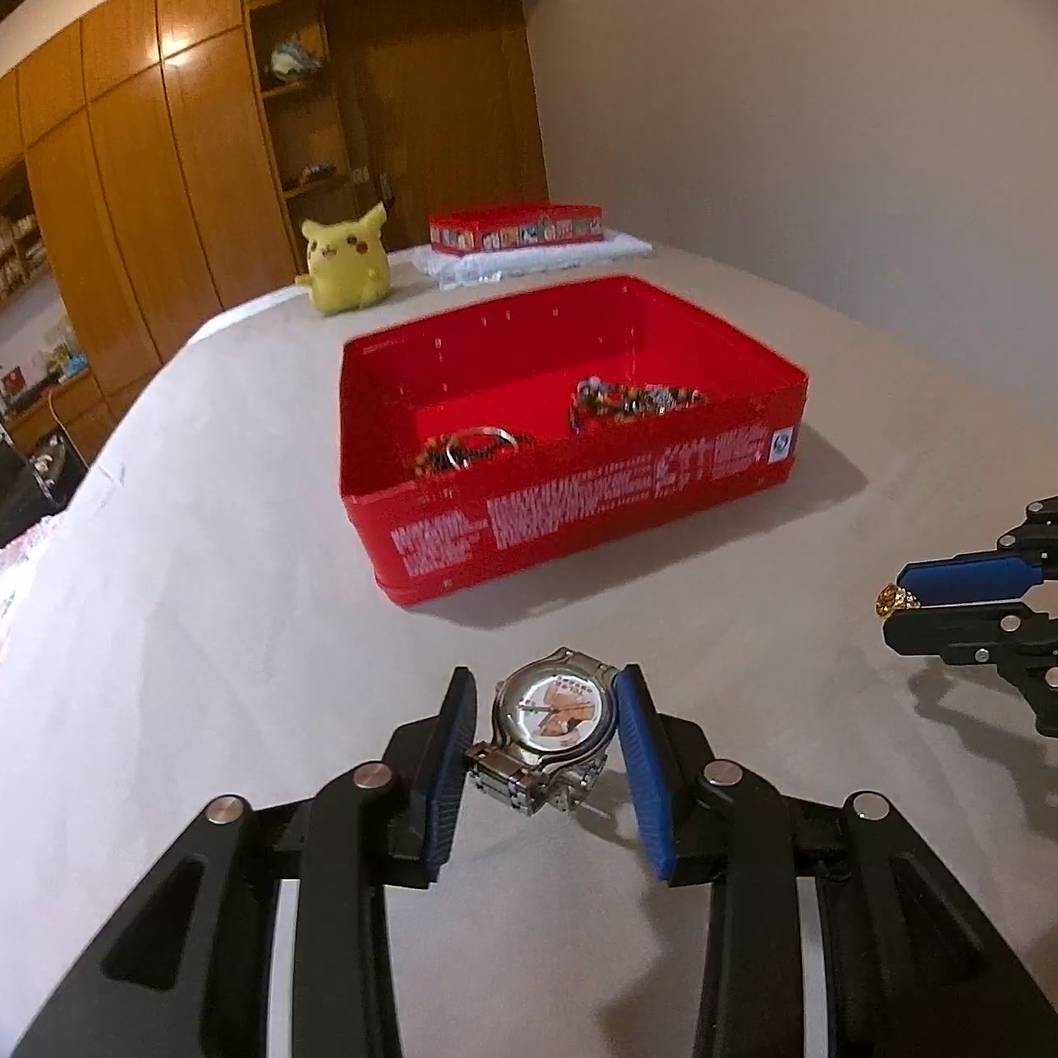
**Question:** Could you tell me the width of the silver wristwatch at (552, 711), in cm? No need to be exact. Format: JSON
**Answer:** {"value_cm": 3}

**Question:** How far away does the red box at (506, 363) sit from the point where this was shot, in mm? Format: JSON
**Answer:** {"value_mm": 402}

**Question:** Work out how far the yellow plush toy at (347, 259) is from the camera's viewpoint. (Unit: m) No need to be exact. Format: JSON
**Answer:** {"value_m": 0.58}

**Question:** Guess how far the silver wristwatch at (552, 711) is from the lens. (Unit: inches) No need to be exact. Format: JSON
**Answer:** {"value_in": 4}

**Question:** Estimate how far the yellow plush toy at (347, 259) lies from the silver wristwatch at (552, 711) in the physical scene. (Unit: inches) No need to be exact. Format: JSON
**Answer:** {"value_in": 28}

